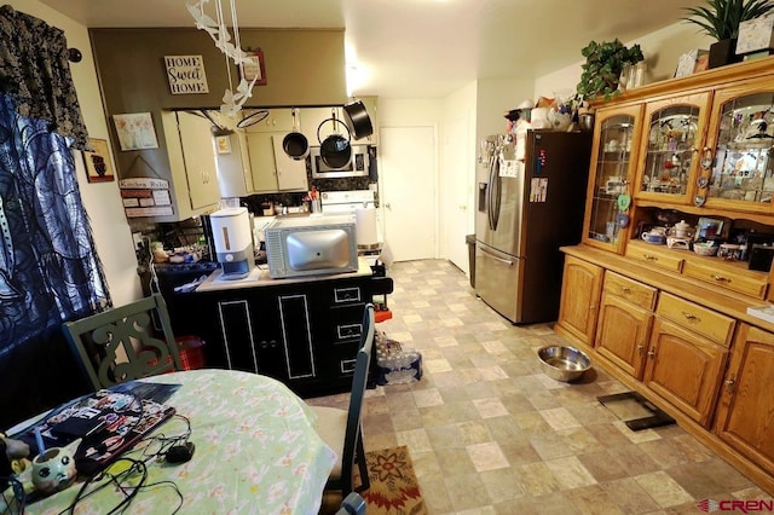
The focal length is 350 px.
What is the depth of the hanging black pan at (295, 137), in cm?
231.1
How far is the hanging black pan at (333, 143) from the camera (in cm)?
237.1
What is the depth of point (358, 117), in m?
2.31
